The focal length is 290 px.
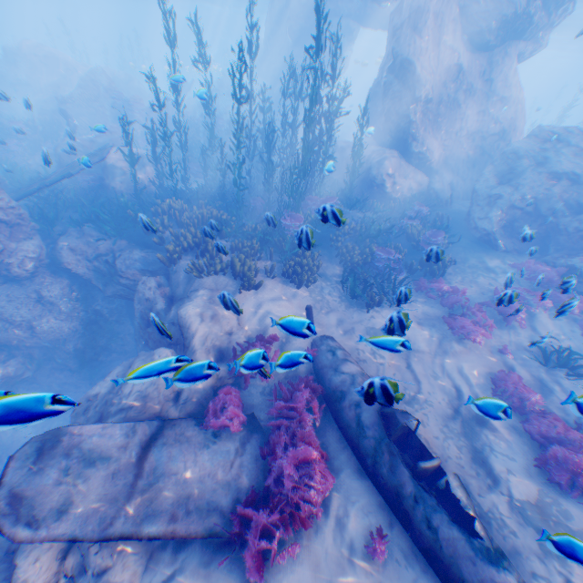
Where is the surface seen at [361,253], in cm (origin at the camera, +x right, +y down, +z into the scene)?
(298, -162, 1245)

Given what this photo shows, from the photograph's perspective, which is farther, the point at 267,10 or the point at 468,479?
the point at 267,10

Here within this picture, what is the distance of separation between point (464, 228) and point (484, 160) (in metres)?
5.93

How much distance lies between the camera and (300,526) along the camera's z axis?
5047mm

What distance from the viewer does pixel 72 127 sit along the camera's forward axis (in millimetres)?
17906

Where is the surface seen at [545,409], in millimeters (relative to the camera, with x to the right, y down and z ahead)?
(6803, 3163, 7816)

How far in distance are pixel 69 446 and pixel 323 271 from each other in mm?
9081

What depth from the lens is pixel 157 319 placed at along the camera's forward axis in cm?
486

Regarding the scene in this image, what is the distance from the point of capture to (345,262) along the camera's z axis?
11812 mm

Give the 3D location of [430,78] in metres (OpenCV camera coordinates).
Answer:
(6.87, -10.52, 14.42)

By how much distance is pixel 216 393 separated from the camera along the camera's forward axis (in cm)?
741

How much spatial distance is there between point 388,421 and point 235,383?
12.4 ft

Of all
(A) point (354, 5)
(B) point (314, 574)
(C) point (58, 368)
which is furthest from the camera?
(A) point (354, 5)

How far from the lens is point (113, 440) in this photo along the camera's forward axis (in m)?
5.43

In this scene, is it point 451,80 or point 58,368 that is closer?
point 58,368

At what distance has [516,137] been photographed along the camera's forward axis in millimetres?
16672

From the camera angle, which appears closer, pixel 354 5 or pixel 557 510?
pixel 557 510

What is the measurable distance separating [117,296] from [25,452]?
706 centimetres

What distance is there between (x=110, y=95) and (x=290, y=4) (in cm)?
1700

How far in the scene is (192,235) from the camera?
1084cm

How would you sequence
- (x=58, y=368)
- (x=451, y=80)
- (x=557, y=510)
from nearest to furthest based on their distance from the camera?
(x=557, y=510) → (x=58, y=368) → (x=451, y=80)

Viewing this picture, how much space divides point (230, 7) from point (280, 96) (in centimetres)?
3163

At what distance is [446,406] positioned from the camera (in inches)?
298
